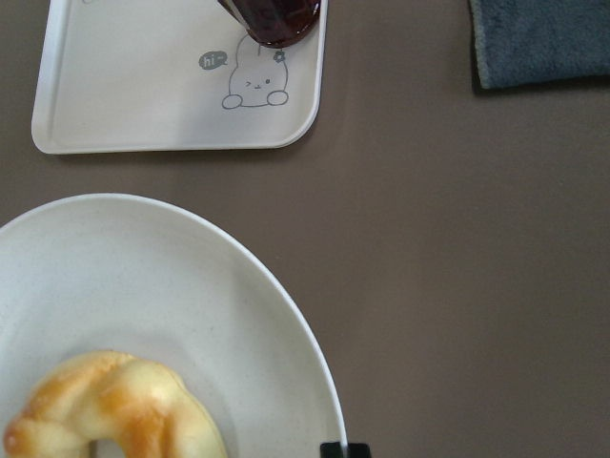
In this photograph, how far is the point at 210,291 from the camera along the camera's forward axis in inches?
7.26

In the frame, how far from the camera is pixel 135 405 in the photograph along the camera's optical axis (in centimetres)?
16.8

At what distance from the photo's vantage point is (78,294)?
195 millimetres

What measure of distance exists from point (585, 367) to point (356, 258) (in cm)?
14.3

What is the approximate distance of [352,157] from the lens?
0.308 meters

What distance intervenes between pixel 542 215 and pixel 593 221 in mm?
25

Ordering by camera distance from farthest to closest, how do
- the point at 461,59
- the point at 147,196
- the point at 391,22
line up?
1. the point at 147,196
2. the point at 391,22
3. the point at 461,59

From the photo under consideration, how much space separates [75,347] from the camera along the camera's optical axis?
19.7 centimetres

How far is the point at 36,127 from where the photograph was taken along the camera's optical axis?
431mm

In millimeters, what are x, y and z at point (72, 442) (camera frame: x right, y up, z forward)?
(-93, -85, 174)

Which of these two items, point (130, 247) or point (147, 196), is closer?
point (130, 247)

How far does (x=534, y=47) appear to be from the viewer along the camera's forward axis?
10.17 inches

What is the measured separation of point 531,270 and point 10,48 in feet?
1.825

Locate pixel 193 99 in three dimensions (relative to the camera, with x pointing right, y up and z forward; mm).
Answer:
(-94, 107, 368)

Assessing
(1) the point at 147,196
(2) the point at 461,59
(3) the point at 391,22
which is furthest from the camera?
(1) the point at 147,196

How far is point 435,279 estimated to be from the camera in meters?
0.276

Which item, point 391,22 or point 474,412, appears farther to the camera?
point 391,22

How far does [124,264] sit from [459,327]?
0.193 meters

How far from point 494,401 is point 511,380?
0.052ft

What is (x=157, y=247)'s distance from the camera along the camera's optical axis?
184 mm

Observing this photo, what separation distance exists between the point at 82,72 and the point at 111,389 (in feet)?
1.185

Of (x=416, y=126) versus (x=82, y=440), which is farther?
(x=416, y=126)

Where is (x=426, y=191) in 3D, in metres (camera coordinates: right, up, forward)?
(0.078, 0.023, 0.285)
